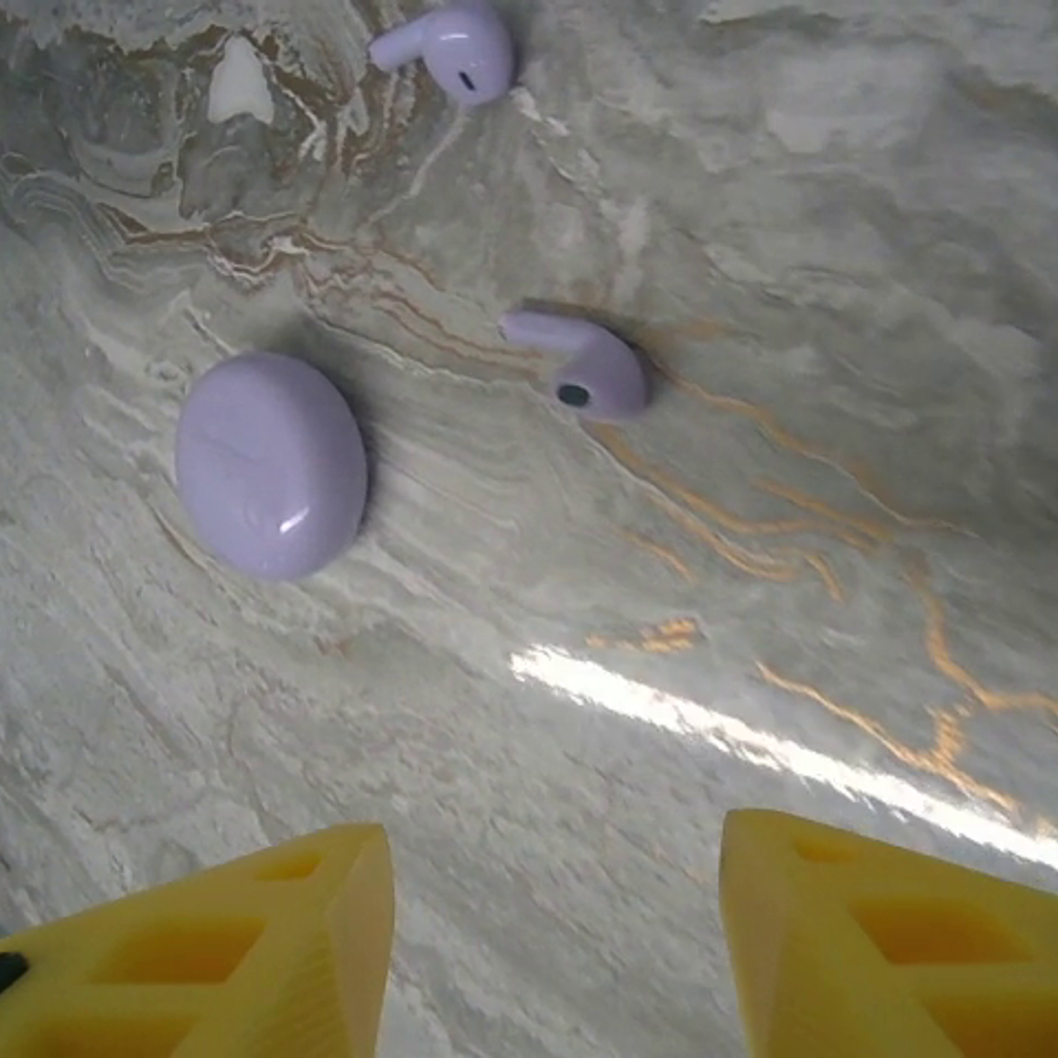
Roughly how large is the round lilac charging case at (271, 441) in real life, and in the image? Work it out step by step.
Actual size ≈ 4.7 cm
Opposite edges: (271, 353), (271, 578)
Size in pixels = 578 - 353 = 225 px
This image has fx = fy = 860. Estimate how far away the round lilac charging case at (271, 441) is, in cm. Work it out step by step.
Depth = focal length * actual size / size in pixels = 860 * 4.7 / 225 = 18.0 cm
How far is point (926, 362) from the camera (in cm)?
12.5
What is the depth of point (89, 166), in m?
0.22
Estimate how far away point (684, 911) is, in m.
0.16
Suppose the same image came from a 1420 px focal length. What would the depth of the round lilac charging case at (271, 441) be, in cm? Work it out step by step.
Depth = focal length * actual size / size in pixels = 1420 * 4.7 / 225 = 29.7 cm
